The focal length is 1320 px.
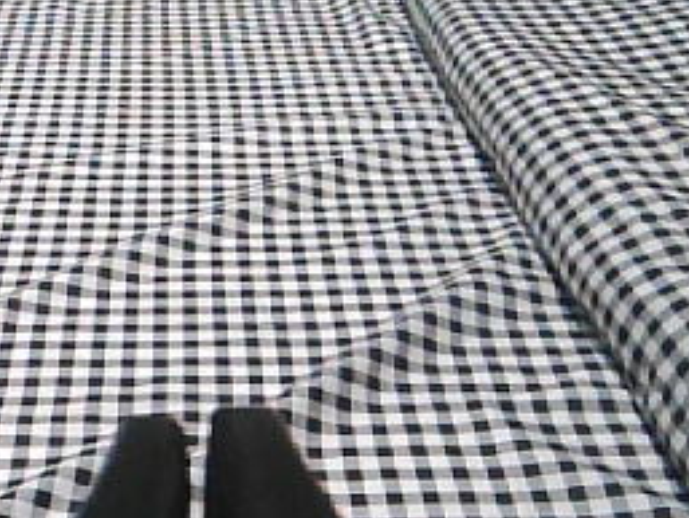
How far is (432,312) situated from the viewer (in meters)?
0.921

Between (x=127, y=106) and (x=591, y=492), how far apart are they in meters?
0.598

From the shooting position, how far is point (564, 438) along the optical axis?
2.708 feet

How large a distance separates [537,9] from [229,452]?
3.863 ft

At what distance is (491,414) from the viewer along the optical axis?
33.22 inches

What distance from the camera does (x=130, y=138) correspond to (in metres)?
1.143

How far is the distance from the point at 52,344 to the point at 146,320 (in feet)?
0.223

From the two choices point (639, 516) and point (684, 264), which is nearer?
point (639, 516)

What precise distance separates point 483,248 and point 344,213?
11.3 cm

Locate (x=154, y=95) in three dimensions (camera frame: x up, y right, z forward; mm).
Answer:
(153, -177, 1224)

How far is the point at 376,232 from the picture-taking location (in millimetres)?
1019

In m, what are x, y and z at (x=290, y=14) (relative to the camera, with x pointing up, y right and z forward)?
(0.261, -0.056, 1.406)

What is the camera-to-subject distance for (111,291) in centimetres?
93.7

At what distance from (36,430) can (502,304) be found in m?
0.334

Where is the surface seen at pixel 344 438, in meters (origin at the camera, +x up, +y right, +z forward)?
(-0.108, -0.001, 0.816)

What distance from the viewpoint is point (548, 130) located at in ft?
3.376

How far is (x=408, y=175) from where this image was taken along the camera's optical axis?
1.096m

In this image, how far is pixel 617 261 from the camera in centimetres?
88.4

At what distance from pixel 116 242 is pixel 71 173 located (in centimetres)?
12.1
